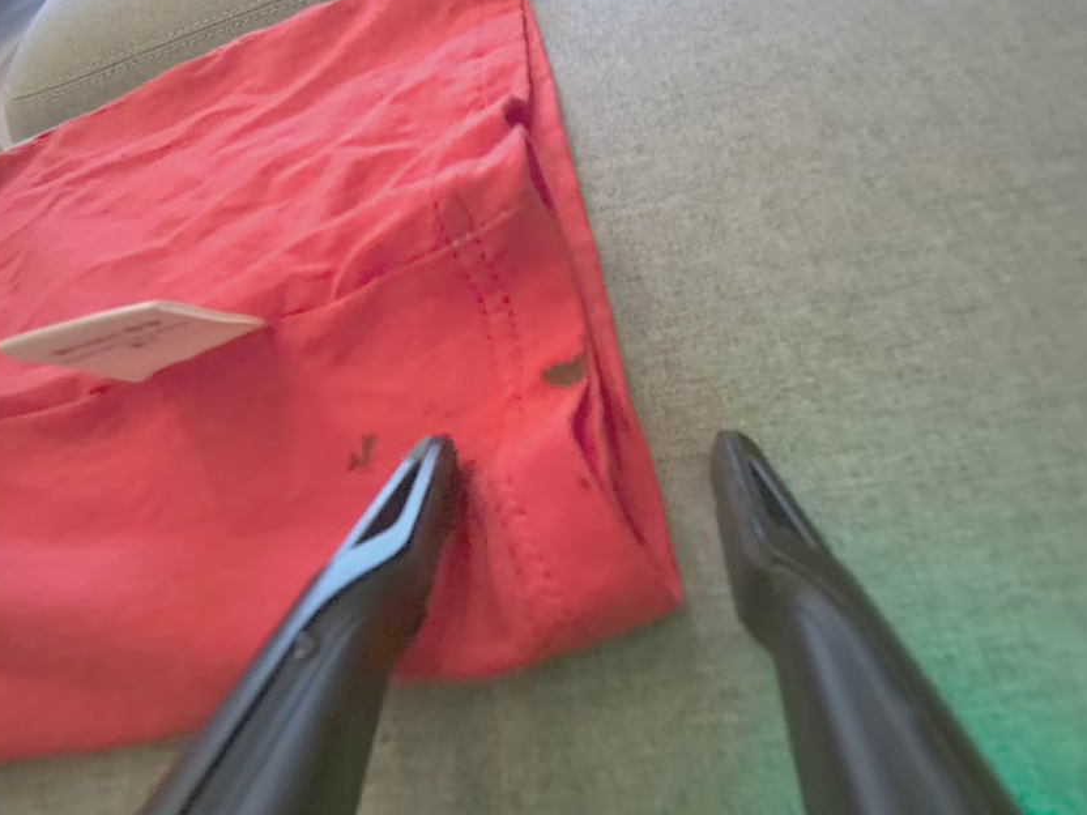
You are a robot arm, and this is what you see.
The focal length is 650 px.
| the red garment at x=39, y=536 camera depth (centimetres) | 12 |
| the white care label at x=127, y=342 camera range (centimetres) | 13 |
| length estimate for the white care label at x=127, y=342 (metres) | 0.04 |
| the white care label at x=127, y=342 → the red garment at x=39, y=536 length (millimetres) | 41 |
